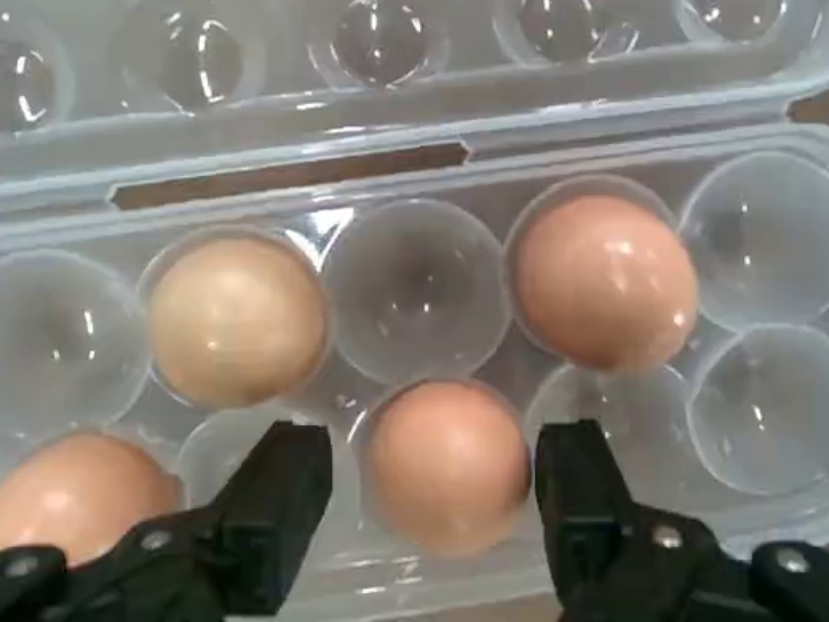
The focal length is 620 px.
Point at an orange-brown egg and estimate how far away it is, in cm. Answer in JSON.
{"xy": [604, 275], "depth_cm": 14.3}
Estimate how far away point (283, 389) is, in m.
0.151
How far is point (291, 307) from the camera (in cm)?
14.7
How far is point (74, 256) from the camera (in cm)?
15.4
